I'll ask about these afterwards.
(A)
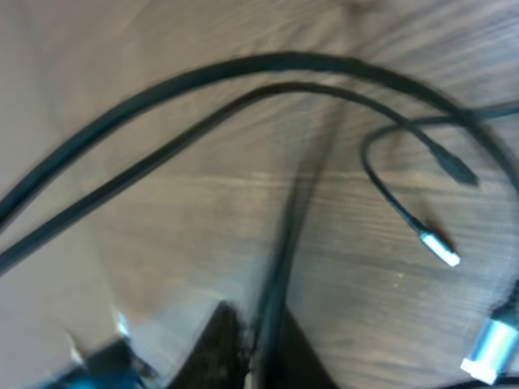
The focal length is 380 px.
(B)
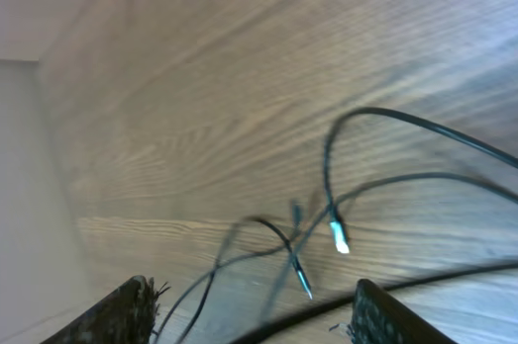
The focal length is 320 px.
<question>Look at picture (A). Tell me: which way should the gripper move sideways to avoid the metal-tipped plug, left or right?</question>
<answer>left</answer>
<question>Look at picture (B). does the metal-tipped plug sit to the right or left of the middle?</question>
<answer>right</answer>
